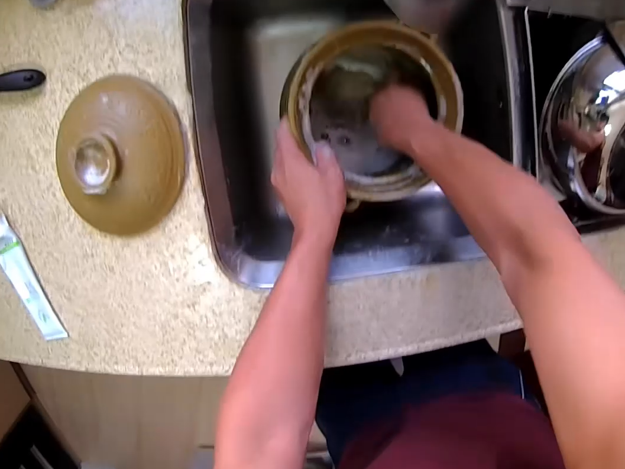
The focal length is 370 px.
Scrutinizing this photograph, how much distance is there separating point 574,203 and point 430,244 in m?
0.24

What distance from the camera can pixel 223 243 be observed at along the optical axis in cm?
41.8

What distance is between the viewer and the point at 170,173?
13.69 inches

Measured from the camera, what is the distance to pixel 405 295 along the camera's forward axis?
41.5cm

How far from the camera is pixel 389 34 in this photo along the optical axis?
36.8 cm

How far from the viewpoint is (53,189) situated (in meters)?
0.37

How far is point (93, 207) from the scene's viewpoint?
0.34 metres

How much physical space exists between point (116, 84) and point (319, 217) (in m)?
0.26

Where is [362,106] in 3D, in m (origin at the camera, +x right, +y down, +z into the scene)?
(0.078, -0.202, 0.549)

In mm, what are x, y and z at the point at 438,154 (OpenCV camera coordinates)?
(124, -79, 342)

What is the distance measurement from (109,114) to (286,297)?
0.26 meters

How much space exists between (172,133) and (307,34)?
1.023ft

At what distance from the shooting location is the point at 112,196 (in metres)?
0.33

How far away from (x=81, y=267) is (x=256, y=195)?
0.28 metres

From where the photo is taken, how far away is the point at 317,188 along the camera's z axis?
0.39 m

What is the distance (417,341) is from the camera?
1.430ft

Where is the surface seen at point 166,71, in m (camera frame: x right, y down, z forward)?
(-0.157, -0.165, 0.333)

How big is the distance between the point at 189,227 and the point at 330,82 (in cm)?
31.9
